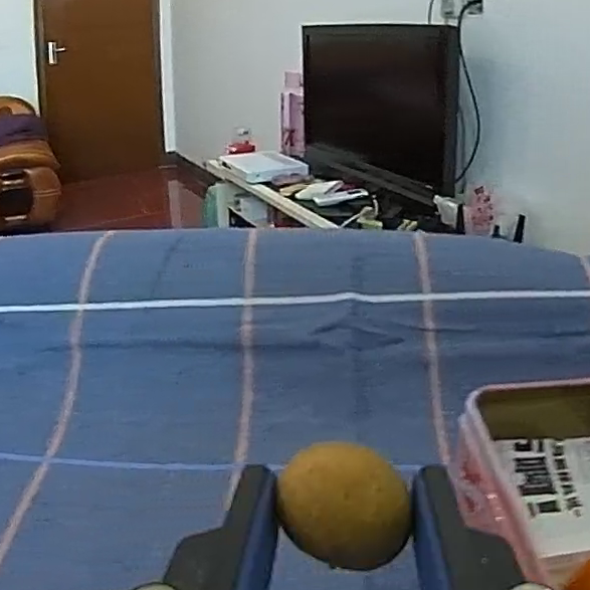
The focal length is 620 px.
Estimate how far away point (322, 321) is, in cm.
29.6
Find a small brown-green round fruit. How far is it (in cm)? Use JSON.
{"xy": [341, 497], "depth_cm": 10.8}
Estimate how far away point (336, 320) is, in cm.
29.6
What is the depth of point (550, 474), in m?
0.241
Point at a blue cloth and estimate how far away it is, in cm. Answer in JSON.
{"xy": [39, 411], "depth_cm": 27.5}
